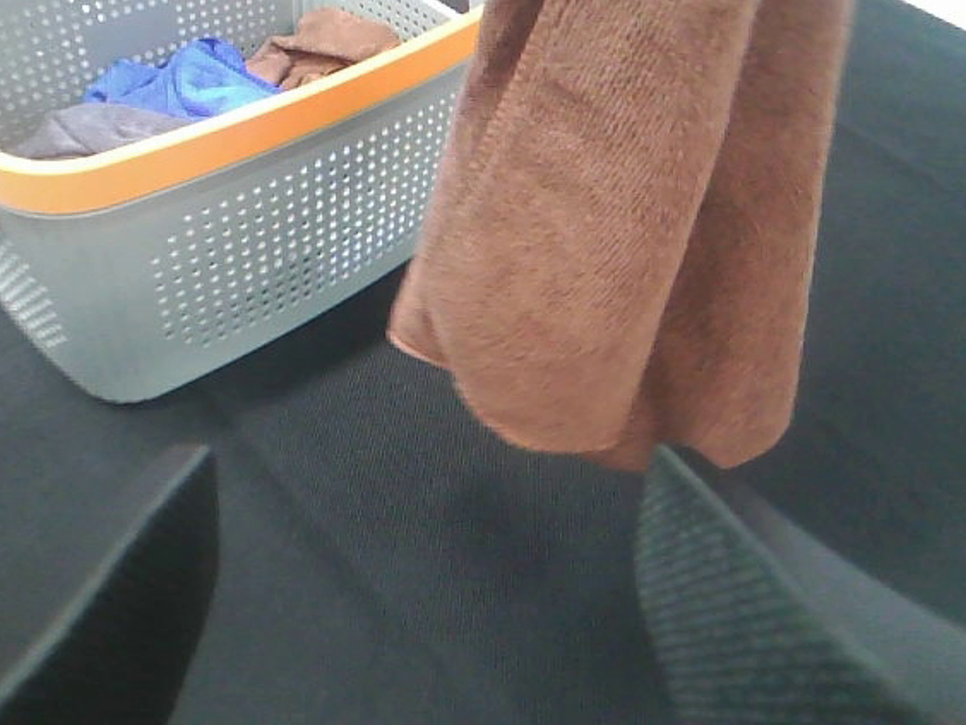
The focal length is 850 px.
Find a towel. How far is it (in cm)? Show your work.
Pixel: (331, 40)
Opposite edges: (252, 71), (372, 21)
Apparent span = √((372 - 252)² + (71 - 21)²) = 130 px
Real span ≈ 10.8 cm
Distance from the camera = focal length × real span / apparent span = 850 × 10.8 / 130 = 70.6 cm
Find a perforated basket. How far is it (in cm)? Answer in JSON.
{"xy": [148, 261], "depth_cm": 42.0}
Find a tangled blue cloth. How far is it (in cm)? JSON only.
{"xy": [206, 81], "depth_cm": 65.0}
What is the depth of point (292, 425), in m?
0.514
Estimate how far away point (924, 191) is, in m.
0.734
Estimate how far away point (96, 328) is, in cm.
43.7
